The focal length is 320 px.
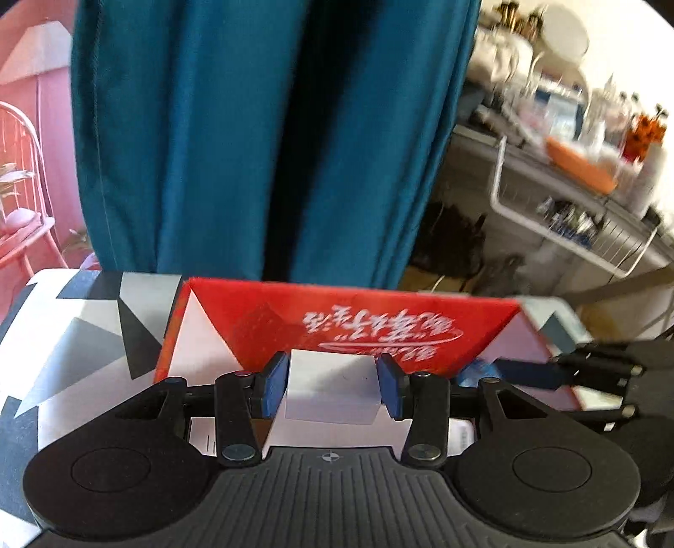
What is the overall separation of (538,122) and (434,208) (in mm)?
395

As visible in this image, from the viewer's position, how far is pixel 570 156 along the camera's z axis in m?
0.337

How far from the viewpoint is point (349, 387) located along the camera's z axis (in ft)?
0.450

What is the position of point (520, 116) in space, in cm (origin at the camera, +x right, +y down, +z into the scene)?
(39.2, -34.7, 49.9)

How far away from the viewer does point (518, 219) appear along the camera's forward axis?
1.439 ft

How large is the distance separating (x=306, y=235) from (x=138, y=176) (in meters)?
0.228

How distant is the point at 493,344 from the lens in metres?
0.291

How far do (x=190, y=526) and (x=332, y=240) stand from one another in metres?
0.395

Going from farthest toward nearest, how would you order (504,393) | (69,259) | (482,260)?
(482,260) → (69,259) → (504,393)

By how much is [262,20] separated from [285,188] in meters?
0.216

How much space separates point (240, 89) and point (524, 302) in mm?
559

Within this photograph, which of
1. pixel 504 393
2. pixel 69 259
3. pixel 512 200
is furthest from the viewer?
pixel 69 259

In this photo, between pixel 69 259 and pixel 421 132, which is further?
pixel 69 259

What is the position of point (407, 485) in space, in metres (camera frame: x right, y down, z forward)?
(0.015, 0.038, 0.050)

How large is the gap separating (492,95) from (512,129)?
197 millimetres

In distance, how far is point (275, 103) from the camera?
0.270 m

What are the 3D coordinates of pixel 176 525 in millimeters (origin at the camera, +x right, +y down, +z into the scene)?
(-26, 40, 36)

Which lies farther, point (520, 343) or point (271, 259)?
point (271, 259)

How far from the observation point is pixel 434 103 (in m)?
0.337

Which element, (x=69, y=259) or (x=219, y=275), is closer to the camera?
(x=219, y=275)

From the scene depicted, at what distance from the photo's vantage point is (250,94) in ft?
0.820

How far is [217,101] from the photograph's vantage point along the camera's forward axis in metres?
0.242

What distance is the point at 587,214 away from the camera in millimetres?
457
